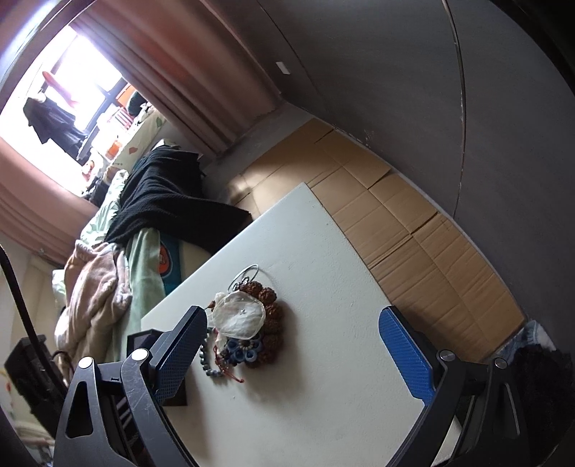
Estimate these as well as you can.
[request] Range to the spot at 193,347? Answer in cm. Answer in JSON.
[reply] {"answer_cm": 9.4}
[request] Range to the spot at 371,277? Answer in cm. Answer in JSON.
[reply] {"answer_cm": 19.5}
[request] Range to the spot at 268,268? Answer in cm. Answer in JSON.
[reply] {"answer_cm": 26.6}
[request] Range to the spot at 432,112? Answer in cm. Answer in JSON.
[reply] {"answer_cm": 34.3}
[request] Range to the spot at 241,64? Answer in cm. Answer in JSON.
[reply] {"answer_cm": 100.6}
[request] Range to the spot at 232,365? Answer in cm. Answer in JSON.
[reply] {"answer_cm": 21.1}
